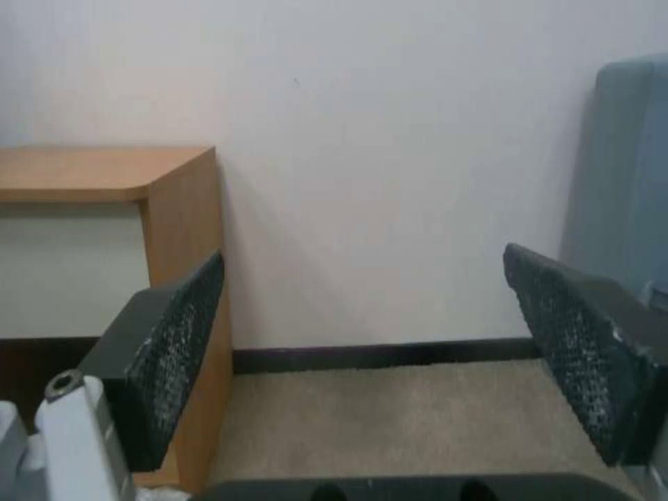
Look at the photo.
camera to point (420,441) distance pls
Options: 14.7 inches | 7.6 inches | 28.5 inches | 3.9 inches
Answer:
28.5 inches
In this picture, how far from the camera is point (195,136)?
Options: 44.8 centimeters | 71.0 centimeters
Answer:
71.0 centimeters
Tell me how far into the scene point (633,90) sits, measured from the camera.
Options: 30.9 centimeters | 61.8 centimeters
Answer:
61.8 centimeters
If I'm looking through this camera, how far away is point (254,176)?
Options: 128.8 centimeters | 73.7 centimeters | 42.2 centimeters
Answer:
73.7 centimeters
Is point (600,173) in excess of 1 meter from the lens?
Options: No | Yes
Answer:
No
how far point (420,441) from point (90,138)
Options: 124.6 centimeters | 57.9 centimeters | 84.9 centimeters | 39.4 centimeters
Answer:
84.9 centimeters
